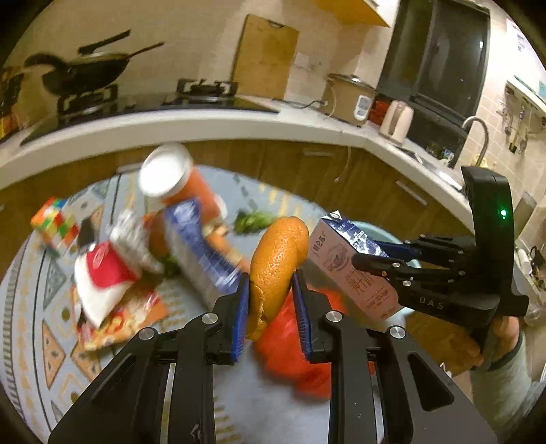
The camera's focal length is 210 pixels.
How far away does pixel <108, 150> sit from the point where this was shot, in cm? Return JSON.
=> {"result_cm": 28.7}
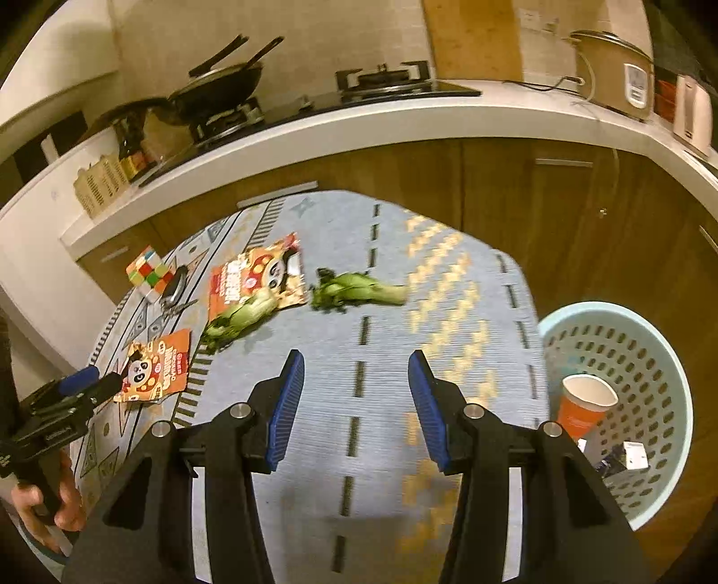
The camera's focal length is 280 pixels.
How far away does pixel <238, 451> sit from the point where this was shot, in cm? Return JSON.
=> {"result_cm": 6.1}
